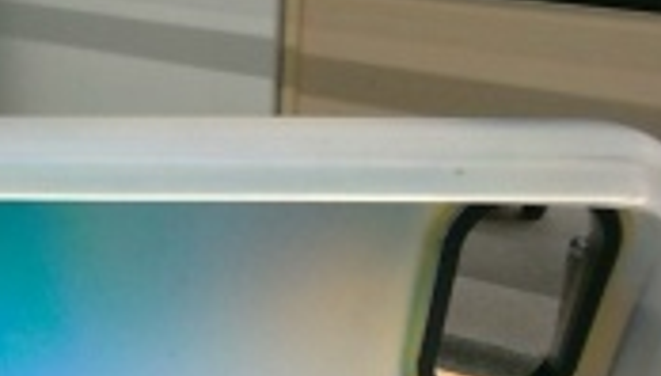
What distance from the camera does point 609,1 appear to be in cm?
101.0

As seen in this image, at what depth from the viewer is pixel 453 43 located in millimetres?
1427

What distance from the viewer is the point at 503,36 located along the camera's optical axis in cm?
139.9

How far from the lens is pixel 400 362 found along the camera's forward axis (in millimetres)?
78

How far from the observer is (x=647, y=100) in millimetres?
1376

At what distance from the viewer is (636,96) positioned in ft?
4.53

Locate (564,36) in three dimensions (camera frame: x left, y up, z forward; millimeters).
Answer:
(-349, 232, 1372)

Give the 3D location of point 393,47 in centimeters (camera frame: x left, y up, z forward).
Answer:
(-9.8, 23.7, 146.3)

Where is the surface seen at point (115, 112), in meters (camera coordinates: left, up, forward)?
(0.444, 0.158, 1.667)

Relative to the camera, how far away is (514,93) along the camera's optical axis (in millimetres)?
1436

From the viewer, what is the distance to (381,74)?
1490 mm

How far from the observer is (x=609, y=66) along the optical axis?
137.2 cm
